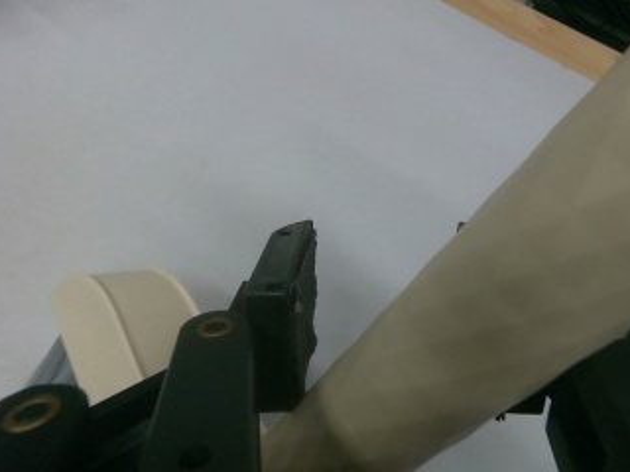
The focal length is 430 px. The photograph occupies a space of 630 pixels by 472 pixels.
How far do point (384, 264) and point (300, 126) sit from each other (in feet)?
0.318

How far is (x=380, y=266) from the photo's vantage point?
20.6cm

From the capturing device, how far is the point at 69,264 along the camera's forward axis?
0.191m

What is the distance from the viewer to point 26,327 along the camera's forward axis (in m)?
0.176

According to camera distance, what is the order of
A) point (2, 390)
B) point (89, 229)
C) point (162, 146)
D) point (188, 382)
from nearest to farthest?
point (188, 382) < point (2, 390) < point (89, 229) < point (162, 146)

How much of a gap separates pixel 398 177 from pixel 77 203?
0.161 m

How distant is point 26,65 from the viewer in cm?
24.8

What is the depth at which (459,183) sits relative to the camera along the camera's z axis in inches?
9.39

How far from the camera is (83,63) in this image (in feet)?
0.831

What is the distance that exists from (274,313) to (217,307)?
0.113 m

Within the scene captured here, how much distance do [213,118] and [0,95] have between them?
11.0 cm

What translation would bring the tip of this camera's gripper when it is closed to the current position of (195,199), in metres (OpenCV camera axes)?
(-0.074, -0.024, 0.103)

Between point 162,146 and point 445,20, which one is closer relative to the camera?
point 162,146

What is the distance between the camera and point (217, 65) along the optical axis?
265 mm

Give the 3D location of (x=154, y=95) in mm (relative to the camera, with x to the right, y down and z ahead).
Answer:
(-90, -79, 246)

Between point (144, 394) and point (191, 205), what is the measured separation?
15.1cm

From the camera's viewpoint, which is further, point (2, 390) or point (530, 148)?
point (530, 148)

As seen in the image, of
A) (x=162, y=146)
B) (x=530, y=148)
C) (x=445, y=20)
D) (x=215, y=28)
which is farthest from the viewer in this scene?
(x=445, y=20)

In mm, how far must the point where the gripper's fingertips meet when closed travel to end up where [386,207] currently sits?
117

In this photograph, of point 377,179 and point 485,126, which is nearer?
point 377,179

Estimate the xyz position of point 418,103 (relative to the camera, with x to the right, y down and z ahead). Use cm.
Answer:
(6.6, -8.5, 27.0)

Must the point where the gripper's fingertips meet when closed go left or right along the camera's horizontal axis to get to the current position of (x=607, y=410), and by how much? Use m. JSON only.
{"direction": "right", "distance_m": 0.022}

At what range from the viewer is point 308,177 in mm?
229

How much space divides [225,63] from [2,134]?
0.405 ft

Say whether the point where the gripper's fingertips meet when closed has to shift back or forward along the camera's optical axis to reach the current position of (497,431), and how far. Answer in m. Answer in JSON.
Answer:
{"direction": "forward", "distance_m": 0.057}

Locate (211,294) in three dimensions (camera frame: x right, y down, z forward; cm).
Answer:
(-4.5, 2.5, 19.0)

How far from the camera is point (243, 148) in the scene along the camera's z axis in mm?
235
